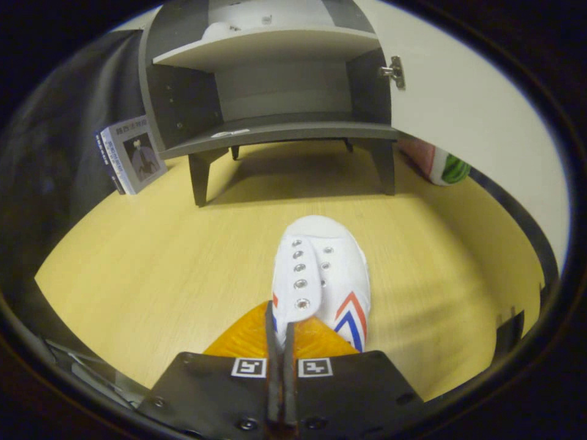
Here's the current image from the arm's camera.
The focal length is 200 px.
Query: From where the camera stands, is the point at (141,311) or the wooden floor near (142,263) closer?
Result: the point at (141,311)
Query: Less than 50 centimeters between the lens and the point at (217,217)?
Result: yes
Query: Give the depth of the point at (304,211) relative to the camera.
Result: 27.3 centimeters
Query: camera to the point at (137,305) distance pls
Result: 16.1 centimeters
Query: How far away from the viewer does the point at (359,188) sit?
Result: 31.0 centimeters
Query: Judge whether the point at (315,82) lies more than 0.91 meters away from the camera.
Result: no
